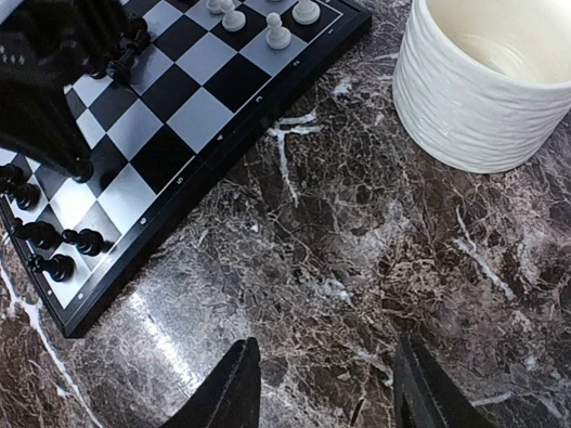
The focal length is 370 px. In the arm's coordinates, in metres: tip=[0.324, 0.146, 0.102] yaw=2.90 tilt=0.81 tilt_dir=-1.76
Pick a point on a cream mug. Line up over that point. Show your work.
Cream mug: at (501, 53)
Spot straight below the gripper: (337, 331)
Error right in the picture ≈ 0.099 m
Error up in the picture ≈ 0.147 m
Picture right, in the arm's axes = (cos(yaw), sin(yaw)) = (cos(2.90), sin(2.90)) = (-0.971, 0.239)
Picture up, in the arm's axes = (-sin(yaw), cos(yaw)) = (-0.239, -0.971)
Move = error right · picture right + error up · picture up = 0.099 · (-0.971, 0.239) + 0.147 · (-0.239, -0.971) = (-0.131, -0.119) m
New position = tip + move = (0.324, 0.146) + (-0.131, -0.119) = (0.193, 0.027) m
Distance to move = √((-0.131)² + (-0.119)²) = 0.177 m
Lined up before the move (within 0.02 m)? 0.177 ≥ 0.02, so no
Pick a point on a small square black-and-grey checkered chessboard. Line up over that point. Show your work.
Small square black-and-grey checkered chessboard: at (209, 87)
Spot straight below the gripper: (337, 331)
Error right in the picture ≈ -0.076 m
Error up in the picture ≈ 0.138 m
Picture right, in the arm's axes = (cos(yaw), sin(yaw)) = (cos(2.90), sin(2.90)) = (-0.971, 0.239)
Picture up, in the arm's axes = (-sin(yaw), cos(yaw)) = (-0.239, -0.971)
Move = error right · picture right + error up · picture up = -0.076 · (-0.971, 0.239) + 0.138 · (-0.239, -0.971) = (0.041, -0.152) m
New position = tip + move = (0.324, 0.146) + (0.041, -0.152) = (0.365, -0.006) m
Distance to move = √(0.041² + (-0.152)²) = 0.157 m
Lined up before the move (within 0.02 m)? 0.157 ≥ 0.02, so no
